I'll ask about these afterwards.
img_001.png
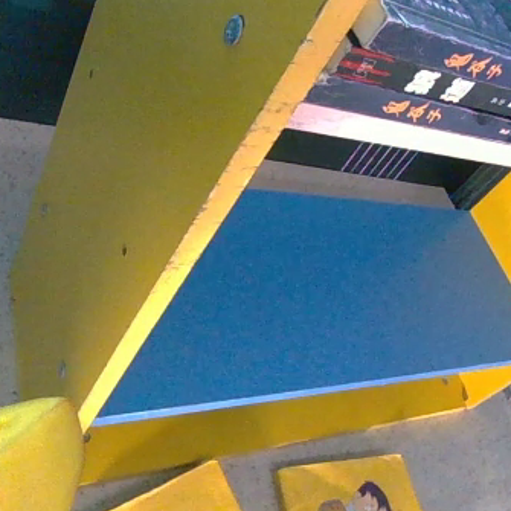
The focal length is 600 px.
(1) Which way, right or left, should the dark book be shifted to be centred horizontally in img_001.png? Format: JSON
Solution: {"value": "left"}
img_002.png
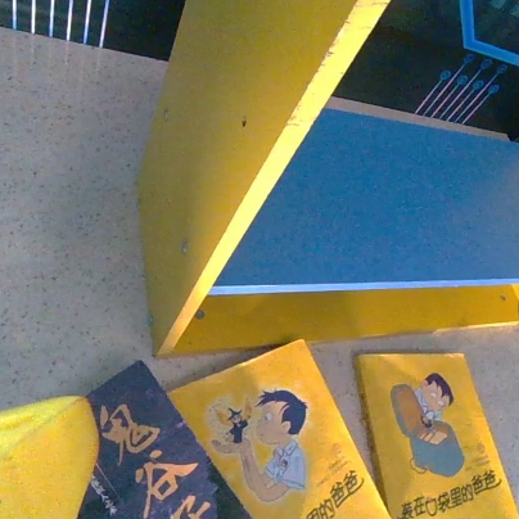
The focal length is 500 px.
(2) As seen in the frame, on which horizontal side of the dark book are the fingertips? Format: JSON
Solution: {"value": "right"}
